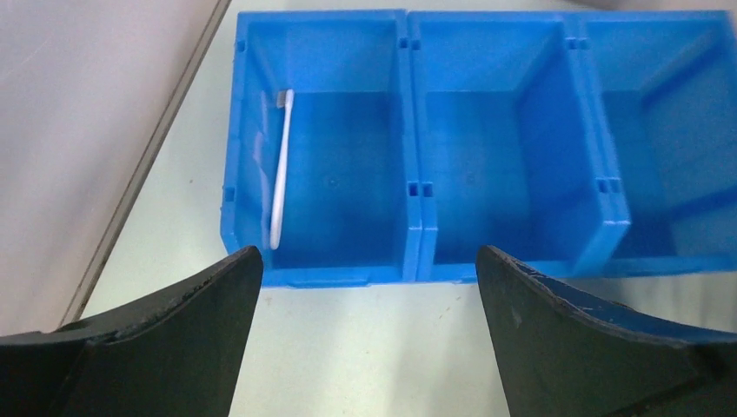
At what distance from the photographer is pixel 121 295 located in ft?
1.218

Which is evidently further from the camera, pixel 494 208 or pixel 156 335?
pixel 494 208

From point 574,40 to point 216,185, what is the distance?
38.6 cm

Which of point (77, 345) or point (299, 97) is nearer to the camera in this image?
point (77, 345)

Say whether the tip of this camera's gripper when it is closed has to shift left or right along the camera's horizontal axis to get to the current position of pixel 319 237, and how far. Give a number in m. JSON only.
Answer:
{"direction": "left", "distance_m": 0.053}

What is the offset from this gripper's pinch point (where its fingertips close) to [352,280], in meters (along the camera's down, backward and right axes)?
(0.044, -0.182, -0.015)

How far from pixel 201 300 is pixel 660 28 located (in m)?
0.465

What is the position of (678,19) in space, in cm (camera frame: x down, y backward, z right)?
(-18.1, -35.3, 29.2)

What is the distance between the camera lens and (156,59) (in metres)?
0.438

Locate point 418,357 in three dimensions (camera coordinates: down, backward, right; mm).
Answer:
(146, -367, 46)

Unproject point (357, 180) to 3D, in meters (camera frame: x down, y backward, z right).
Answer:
(-0.032, -0.412, -0.015)

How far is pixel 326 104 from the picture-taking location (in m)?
0.437

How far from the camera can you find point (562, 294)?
93 mm

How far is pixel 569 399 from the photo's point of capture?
8.0 cm

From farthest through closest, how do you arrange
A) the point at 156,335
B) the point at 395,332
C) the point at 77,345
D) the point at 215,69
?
1. the point at 215,69
2. the point at 395,332
3. the point at 156,335
4. the point at 77,345

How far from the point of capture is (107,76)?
38.1 cm

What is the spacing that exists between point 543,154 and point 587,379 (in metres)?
0.350

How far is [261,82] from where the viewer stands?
1.224ft

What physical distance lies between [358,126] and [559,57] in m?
0.214

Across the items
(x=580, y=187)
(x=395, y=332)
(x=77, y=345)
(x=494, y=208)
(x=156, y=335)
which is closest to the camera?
(x=77, y=345)

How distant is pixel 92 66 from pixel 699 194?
613 millimetres

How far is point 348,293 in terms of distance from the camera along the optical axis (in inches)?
15.07

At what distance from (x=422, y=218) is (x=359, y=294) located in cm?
13.2

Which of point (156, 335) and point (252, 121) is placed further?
point (252, 121)

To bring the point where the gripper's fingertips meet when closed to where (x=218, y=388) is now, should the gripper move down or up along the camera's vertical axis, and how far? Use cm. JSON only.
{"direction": "down", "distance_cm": 3.3}

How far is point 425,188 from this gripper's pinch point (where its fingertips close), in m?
0.164

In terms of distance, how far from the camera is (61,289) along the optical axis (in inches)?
15.44
